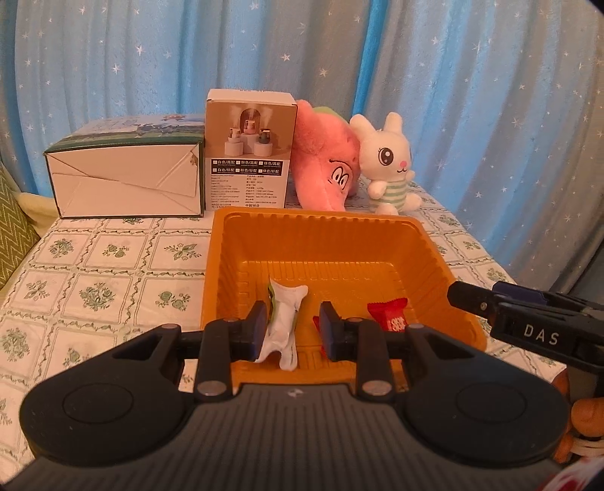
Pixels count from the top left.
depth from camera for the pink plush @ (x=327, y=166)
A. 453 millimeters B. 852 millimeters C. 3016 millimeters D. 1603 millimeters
A
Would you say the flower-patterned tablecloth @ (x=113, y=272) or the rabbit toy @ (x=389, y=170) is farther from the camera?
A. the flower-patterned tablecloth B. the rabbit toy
B
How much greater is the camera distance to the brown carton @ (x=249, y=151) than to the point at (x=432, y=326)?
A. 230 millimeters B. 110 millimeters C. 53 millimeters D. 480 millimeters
B
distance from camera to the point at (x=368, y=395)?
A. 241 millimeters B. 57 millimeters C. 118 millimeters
B
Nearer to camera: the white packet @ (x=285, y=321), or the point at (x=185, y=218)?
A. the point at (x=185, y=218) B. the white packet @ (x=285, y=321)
B
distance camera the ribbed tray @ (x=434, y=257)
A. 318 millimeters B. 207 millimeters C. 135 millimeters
A
